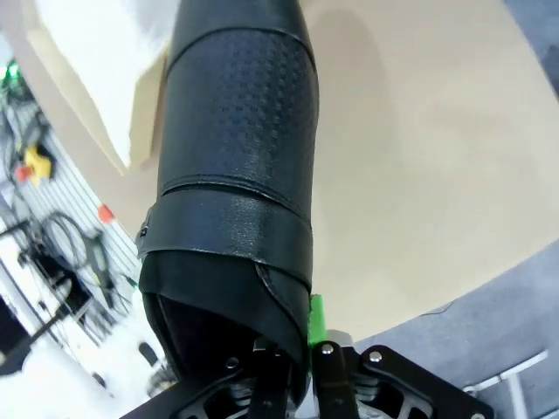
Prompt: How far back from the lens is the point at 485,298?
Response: approx. 45.3 in

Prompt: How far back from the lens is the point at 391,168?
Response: approx. 12.1 in

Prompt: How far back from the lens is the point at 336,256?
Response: approx. 14.9 in

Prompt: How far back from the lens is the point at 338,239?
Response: approx. 14.5 in

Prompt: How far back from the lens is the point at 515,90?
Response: approx. 8.7 in

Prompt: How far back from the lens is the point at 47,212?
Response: approx. 31.6 in

